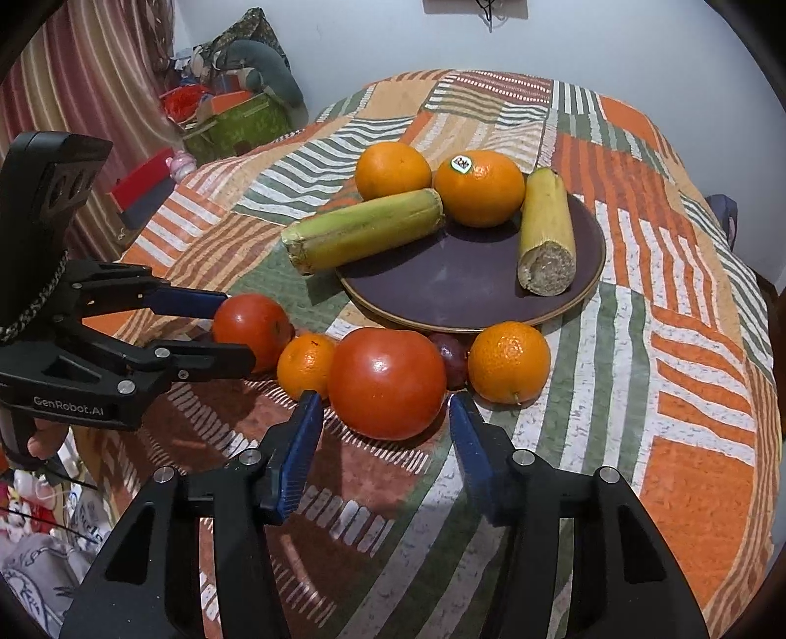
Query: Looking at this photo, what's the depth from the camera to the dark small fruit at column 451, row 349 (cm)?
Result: Approximately 14.0 cm.
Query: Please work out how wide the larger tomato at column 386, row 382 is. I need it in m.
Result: The larger tomato at column 386, row 382: about 0.046 m.
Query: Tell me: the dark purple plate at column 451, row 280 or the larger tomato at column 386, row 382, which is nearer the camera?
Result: Closer: the larger tomato
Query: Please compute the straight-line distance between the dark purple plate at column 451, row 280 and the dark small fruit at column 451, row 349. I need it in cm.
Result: approx 6.0 cm
